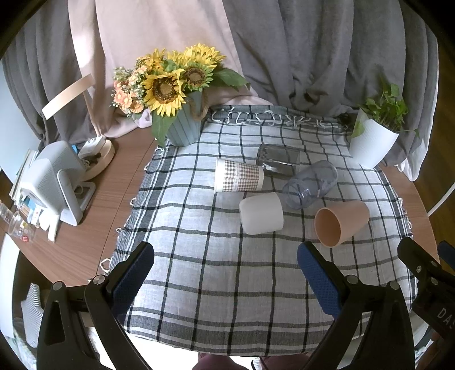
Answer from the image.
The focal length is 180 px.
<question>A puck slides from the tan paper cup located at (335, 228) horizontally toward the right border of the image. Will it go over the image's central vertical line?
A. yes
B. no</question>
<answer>B</answer>
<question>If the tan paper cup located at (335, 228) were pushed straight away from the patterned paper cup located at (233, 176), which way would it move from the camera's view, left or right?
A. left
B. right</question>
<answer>B</answer>
